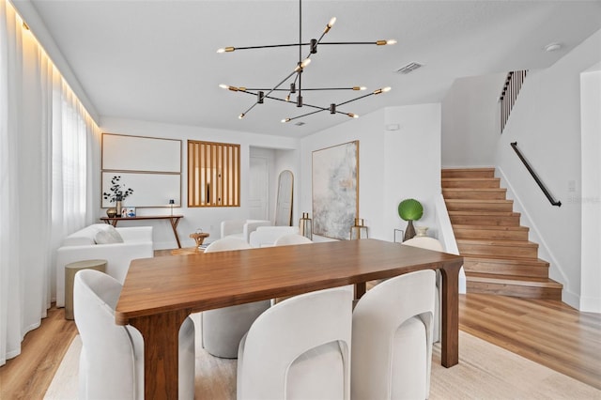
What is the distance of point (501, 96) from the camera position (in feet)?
18.8

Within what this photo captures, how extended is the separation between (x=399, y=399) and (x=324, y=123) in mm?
5448

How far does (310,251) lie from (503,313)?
2208mm

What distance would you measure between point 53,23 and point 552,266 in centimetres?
584

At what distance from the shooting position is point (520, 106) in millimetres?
4402

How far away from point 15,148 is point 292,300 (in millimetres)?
2533

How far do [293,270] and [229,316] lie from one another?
81 centimetres

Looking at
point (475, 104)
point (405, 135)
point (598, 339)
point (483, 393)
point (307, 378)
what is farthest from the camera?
point (475, 104)

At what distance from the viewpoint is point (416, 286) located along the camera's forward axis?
138 centimetres

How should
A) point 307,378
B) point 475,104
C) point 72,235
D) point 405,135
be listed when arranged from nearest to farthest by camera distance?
point 307,378 < point 72,235 < point 405,135 < point 475,104

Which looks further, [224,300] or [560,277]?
[560,277]

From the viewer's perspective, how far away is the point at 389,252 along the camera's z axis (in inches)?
82.0

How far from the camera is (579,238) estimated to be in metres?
2.99

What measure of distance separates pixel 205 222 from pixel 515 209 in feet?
19.4

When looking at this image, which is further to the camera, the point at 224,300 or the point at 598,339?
the point at 598,339

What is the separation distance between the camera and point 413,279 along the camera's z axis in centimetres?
136

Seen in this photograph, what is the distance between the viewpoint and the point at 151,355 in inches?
41.0

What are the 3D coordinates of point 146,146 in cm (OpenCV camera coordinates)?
(-319, -112, 595)

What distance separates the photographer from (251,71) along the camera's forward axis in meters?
3.52

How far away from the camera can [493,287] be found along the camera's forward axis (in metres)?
3.40

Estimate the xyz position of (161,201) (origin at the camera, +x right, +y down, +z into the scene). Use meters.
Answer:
(-2.97, 0.03, 6.11)

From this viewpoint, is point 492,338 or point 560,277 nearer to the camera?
point 492,338

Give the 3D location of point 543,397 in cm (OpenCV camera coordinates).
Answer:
(139, 113, 164)
